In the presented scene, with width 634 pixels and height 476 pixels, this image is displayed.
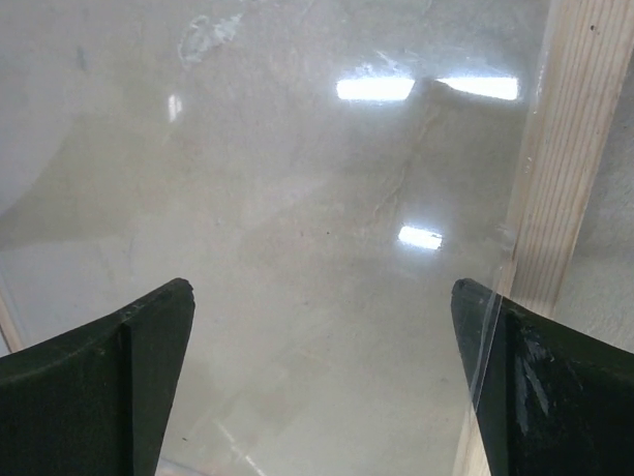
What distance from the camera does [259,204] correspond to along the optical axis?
0.642 ft

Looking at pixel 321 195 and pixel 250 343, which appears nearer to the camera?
pixel 321 195

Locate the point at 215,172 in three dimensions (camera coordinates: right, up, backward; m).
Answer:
(-0.044, 0.029, -0.197)

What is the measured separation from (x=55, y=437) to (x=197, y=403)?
0.22 metres

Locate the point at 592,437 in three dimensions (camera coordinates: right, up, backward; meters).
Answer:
(0.044, -0.032, -0.070)

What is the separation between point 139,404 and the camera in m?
0.11

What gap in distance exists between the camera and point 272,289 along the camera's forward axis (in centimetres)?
21.4

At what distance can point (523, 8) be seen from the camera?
0.426ft

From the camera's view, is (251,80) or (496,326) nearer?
(496,326)

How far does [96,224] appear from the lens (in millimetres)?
240

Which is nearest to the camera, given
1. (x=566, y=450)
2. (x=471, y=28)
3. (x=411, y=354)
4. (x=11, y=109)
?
(x=566, y=450)

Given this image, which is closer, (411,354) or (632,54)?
(632,54)

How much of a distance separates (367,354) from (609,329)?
0.326 feet

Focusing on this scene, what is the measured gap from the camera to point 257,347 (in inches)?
9.29

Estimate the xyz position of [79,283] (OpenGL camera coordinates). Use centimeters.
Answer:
(-14.2, -2.7, -26.9)

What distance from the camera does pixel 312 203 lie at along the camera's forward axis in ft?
0.61

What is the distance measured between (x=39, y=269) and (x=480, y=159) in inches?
10.35

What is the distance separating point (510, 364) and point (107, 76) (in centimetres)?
19.3

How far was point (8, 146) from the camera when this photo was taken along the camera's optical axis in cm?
23.9

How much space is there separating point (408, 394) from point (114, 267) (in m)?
0.17

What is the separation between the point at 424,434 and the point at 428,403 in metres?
0.02

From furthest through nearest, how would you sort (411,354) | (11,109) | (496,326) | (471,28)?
(11,109) > (411,354) > (471,28) > (496,326)

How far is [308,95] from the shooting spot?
16.6cm
